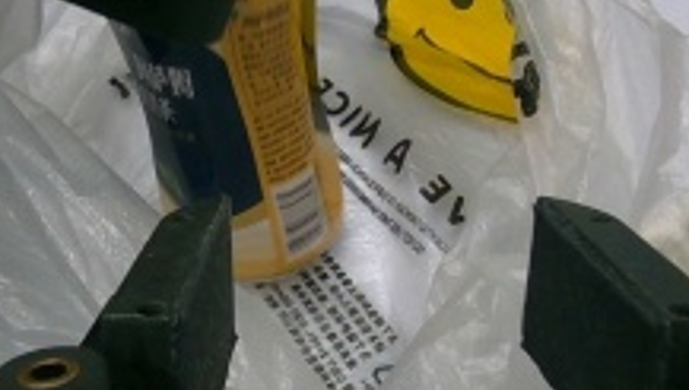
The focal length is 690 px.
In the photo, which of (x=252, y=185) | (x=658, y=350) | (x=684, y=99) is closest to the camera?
(x=658, y=350)

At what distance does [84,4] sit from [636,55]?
130 mm

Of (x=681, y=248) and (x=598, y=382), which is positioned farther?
(x=681, y=248)

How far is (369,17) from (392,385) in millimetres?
201

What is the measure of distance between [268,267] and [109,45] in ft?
0.57

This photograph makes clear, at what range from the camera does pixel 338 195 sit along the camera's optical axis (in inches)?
8.71

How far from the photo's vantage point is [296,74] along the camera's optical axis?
0.592 feet

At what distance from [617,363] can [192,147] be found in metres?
0.13

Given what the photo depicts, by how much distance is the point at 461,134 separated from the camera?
10.75 inches

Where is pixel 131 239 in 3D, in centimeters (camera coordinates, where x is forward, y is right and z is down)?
(21.1, -6.6, 1.4)

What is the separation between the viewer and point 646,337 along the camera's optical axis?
72 millimetres

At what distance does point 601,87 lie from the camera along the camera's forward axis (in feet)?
0.57

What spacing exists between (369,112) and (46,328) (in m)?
0.15

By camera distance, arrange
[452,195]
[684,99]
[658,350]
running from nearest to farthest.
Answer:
[658,350] → [684,99] → [452,195]

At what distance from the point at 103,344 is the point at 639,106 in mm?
141

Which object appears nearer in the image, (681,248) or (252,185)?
(681,248)

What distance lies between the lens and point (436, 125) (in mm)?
277

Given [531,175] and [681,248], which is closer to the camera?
[681,248]

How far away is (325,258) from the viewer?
0.24 meters

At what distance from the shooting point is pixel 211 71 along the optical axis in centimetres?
16.7

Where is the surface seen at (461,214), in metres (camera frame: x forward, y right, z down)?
(0.244, 0.041, 0.007)

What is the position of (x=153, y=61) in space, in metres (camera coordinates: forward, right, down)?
(0.167, -0.047, -0.032)

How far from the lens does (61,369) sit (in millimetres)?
67
